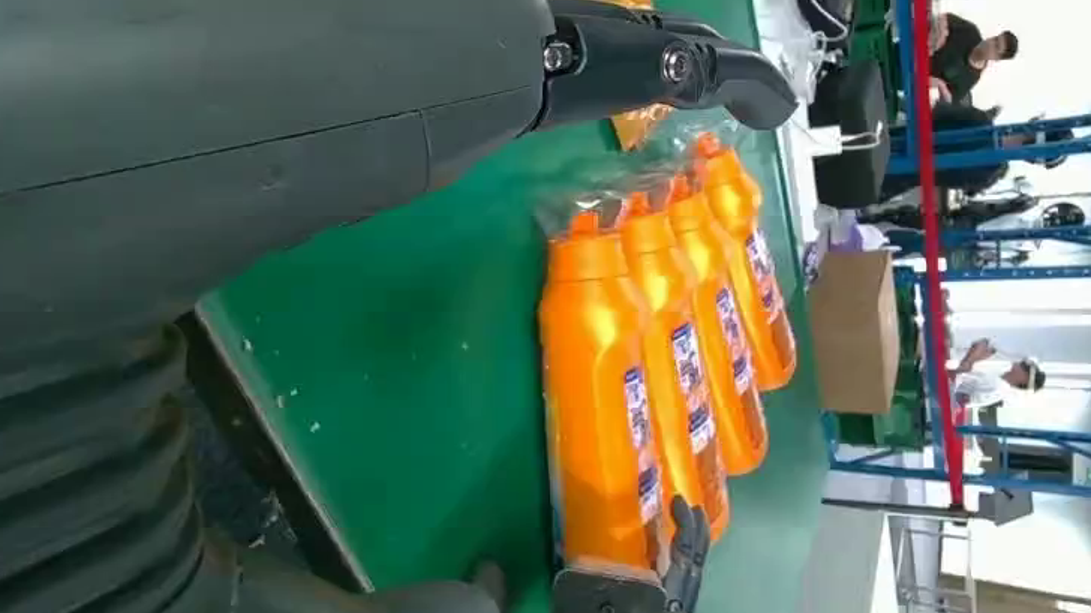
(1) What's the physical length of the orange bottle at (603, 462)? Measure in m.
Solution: Roughly 0.218 meters
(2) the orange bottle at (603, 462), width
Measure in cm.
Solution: Roughly 6.2 centimeters
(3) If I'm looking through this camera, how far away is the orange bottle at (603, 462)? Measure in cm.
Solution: Roughly 39.2 centimeters
